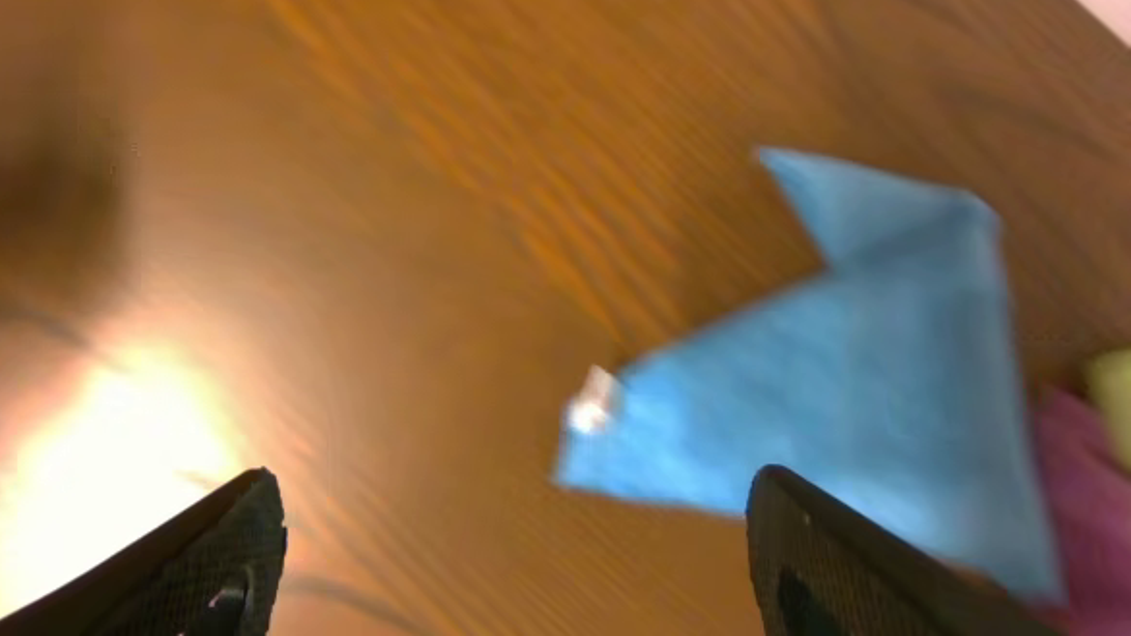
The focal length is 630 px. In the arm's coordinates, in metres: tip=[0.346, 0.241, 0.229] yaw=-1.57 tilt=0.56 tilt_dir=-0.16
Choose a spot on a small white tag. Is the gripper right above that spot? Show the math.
Small white tag: pixel (592, 406)
Going straight down, the gripper lands at: (462, 407)
Gap right in the picture ≈ 0.069 m
Gap up in the picture ≈ 0.000 m
Picture right, in the arm's axes = (cos(yaw), sin(yaw)) = (cos(-1.57), sin(-1.57)) = (0.001, -1.000)
Picture up, in the arm's axes = (-sin(yaw), cos(yaw)) = (1.000, 0.001)
Move = gap right × picture right + gap up × picture up = 0.069 × (0.001, -1.000) + 0.000 × (1.000, 0.001) = (0.000, -0.069) m
New position = tip + move = (0.346, 0.241) + (0.000, -0.069) = (0.346, 0.172) m
Distance to move = √(0.000² + (-0.069)²) = 0.069 m
Lined up (within 0.02 m)? 0.069 ≥ 0.02, so no
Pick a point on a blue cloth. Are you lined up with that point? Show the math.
Blue cloth: pixel (849, 383)
Going straight down, the gripper lands at: (462, 407)
Gap right in the picture ≈ 0.215 m
Gap up in the picture ≈ 0.013 m
Picture right, in the arm's axes = (cos(yaw), sin(yaw)) = (cos(-1.57), sin(-1.57)) = (0.001, -1.000)
Picture up, in the arm's axes = (-sin(yaw), cos(yaw)) = (1.000, 0.001)
Move = gap right × picture right + gap up × picture up = 0.215 × (0.001, -1.000) + 0.013 × (1.000, 0.001) = (0.013, -0.215) m
New position = tip + move = (0.346, 0.241) + (0.013, -0.215) = (0.359, 0.026) m
Distance to move = √(0.013² + (-0.215)²) = 0.215 m
Lined up (within 0.02 m)? 0.215 ≥ 0.02, so no
